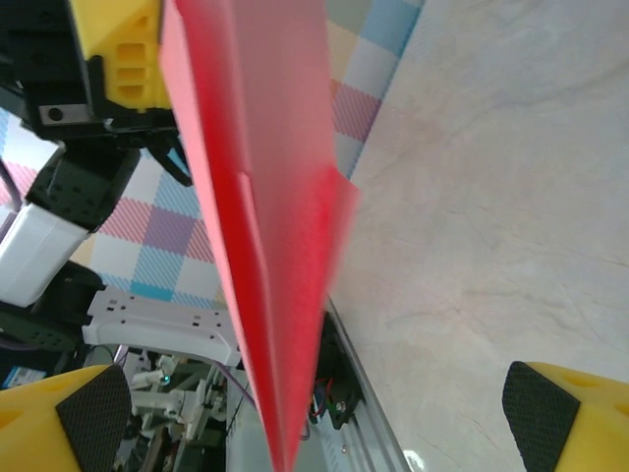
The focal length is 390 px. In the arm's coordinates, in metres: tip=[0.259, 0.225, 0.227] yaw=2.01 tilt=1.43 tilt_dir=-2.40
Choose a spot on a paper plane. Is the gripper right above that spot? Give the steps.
Paper plane: at (265, 197)
Spot straight below the gripper: right of the picture
Gap right in the picture ~ 0.016 m, after correcting for the viewing angle (in raw pixels, the point is left of the landing spot)
Gap up in the picture ~ 0.040 m
Picture right, in the arm's axes = (cos(yaw), sin(yaw)) = (cos(2.01), sin(2.01)) = (-0.425, 0.905)
Picture up, in the arm's axes = (-sin(yaw), cos(yaw)) = (-0.905, -0.425)
Move = gap right * picture right + gap up * picture up = 0.016 * (-0.425, 0.905) + 0.040 * (-0.905, -0.425) = (-0.043, -0.003) m
Goal = tip + move = (0.259, 0.225) + (-0.043, -0.003) = (0.216, 0.222) m
Length of the move = sqrt((-0.043)**2 + (-0.003)**2) = 0.043 m
Lined up (within 0.02 m)? 0.043 >= 0.02, so no
